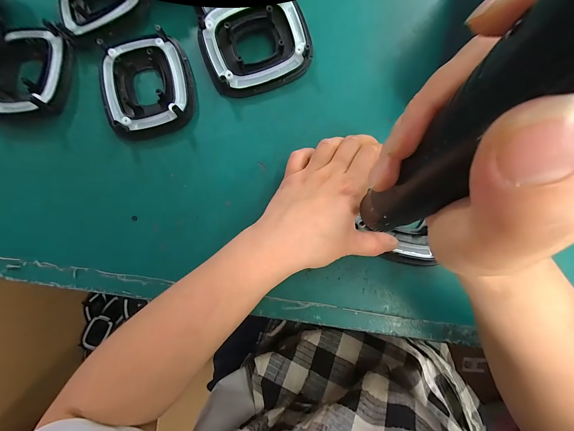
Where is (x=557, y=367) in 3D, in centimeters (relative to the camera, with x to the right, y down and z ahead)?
(15.1, 8.5, 14.0)

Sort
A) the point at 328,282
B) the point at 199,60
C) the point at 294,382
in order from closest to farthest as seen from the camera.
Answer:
the point at 328,282 < the point at 199,60 < the point at 294,382

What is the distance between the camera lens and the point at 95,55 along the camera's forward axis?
0.275 m

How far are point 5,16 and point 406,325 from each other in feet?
1.766

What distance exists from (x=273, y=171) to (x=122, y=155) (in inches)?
6.33

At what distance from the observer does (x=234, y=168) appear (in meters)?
0.260

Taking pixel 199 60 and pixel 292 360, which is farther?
pixel 292 360

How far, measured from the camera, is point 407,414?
0.249 meters

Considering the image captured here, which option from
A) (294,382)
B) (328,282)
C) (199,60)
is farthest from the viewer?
(294,382)

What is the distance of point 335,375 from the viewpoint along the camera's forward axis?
32.6cm

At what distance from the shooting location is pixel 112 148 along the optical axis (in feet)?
0.869

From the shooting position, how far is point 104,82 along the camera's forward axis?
0.866ft

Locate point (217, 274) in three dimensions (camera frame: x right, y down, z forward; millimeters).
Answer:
(-53, 45, 189)

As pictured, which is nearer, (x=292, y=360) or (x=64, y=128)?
(x=64, y=128)

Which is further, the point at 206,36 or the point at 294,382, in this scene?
the point at 294,382

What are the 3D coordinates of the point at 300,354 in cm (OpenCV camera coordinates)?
(1.8, 18.5, 33.3)

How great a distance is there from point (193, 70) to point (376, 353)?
415 mm

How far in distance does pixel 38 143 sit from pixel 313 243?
0.314m

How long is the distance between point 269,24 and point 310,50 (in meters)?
0.050

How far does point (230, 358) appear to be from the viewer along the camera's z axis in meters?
0.478

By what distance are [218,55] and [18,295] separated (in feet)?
3.075

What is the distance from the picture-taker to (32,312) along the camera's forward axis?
2.540ft

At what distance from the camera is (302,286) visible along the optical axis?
243 mm
